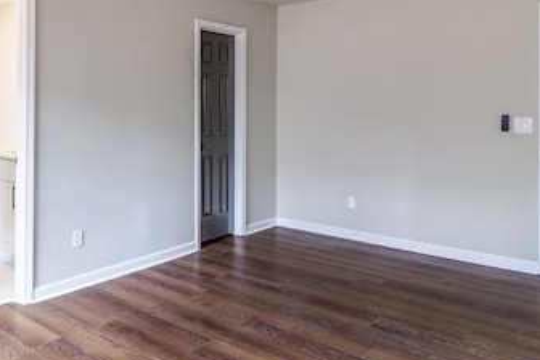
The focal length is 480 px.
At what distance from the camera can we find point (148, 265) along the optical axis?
411cm

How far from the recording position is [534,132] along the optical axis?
4.27 m

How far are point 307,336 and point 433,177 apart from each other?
2.38m

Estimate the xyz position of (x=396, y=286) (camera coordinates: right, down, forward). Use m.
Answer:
(0.93, 0.80, 3.95)

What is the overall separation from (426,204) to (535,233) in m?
0.87

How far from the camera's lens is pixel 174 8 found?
13.4 feet

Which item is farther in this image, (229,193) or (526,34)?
(229,193)

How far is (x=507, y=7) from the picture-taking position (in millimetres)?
4238

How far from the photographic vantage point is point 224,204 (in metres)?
5.14

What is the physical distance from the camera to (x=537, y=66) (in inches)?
165

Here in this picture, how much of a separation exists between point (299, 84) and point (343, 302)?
105 inches

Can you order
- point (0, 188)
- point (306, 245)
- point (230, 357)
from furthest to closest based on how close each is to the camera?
point (306, 245)
point (0, 188)
point (230, 357)

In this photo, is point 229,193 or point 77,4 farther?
point 229,193

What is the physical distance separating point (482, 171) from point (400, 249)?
1.06 m

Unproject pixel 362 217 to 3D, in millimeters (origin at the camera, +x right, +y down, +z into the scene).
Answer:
(912, 365, 5173)

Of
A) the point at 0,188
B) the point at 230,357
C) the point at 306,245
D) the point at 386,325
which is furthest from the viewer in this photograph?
the point at 306,245

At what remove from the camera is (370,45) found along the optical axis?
4.91 metres

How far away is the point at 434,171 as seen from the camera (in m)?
4.74

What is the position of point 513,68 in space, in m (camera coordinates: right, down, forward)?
(2.01, -0.96, 4.28)

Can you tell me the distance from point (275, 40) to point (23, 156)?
130 inches

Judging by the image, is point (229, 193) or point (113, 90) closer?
point (113, 90)

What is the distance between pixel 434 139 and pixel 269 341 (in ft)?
8.89

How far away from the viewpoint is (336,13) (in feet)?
16.6
